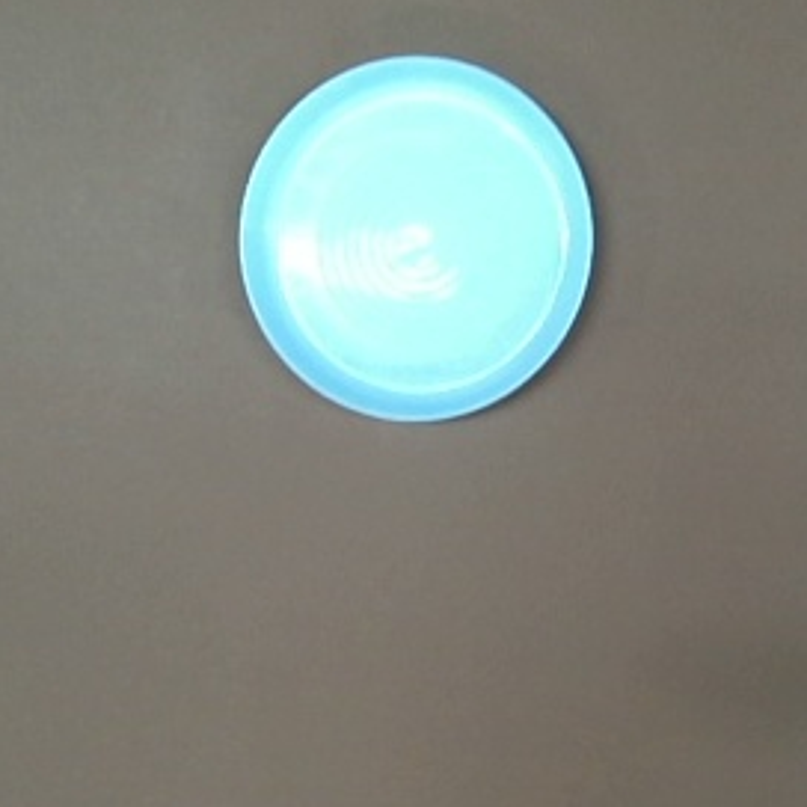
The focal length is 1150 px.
How wide is the light blue plate from the gripper's point of view? I need it in m.
about 0.184 meters
